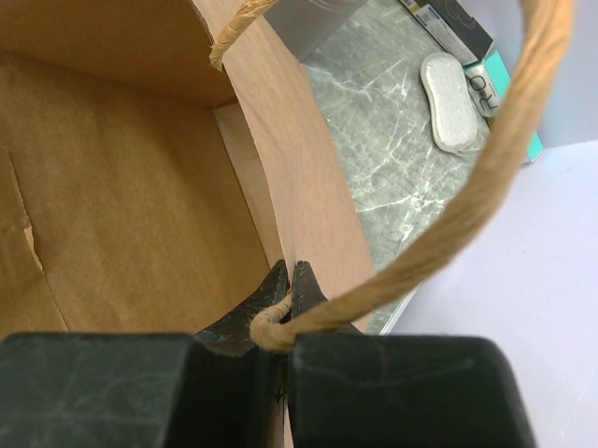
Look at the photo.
In terms of distance to the camera, which is greater: the paper bag at (113, 186) or point (416, 201)? Answer in JSON.
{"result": "point (416, 201)"}
How far from point (219, 113) is the paper bag at (113, 186)? Measure in centimeters. Answer in JSON.
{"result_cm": 15.1}
Is point (164, 242) at a shallower depth than point (50, 318)? Answer in JSON.
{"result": false}
Which is the more faraway one, point (217, 168) or point (60, 186)? Answer in JSON.
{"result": "point (217, 168)"}
Depth check: is point (219, 113) in front of point (409, 162) from the camera's point of view? Answer in JSON.
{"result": true}
Could you tell me how far apart point (60, 186) and point (409, 162) really are? Measure in centimeters. Answer in JSON.
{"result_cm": 46.6}
